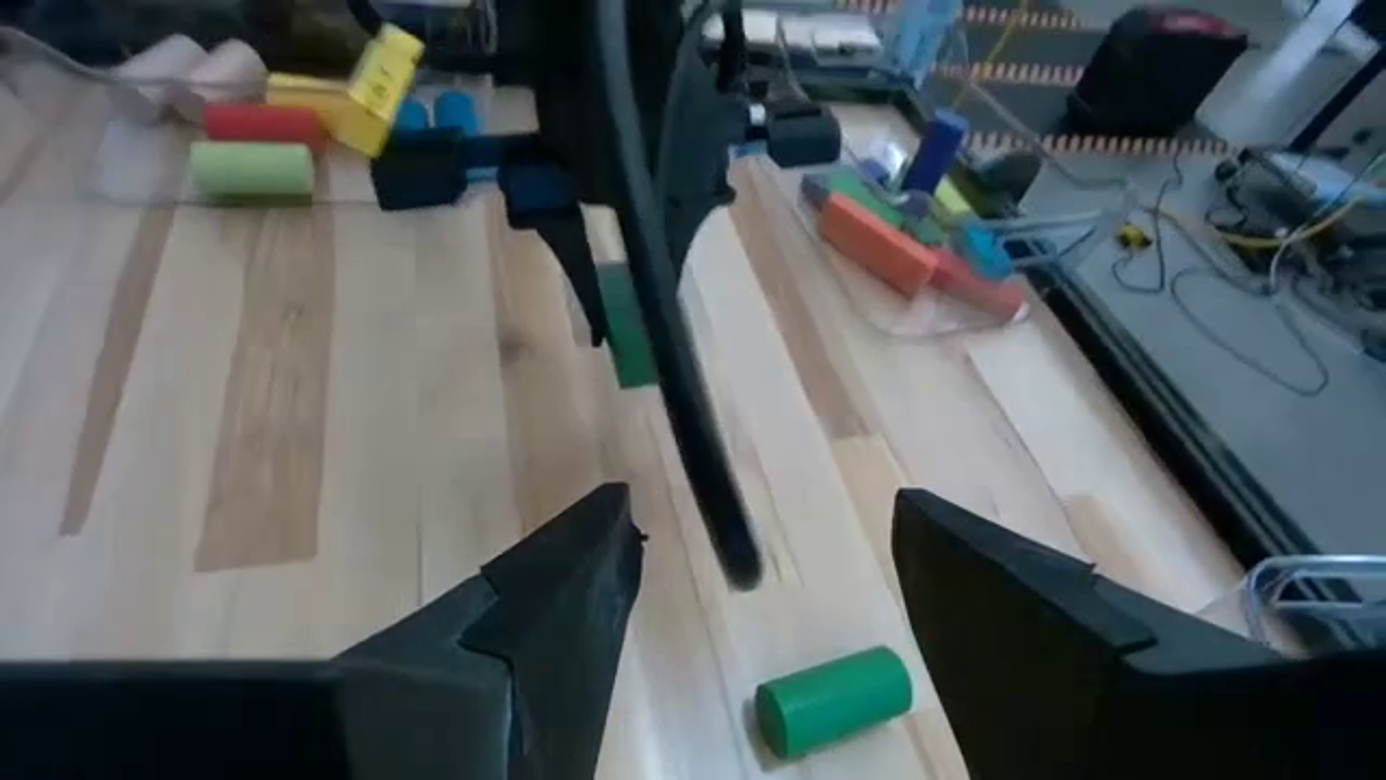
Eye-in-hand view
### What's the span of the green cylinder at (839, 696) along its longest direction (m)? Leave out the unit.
0.066

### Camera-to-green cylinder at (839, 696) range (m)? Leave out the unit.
0.285

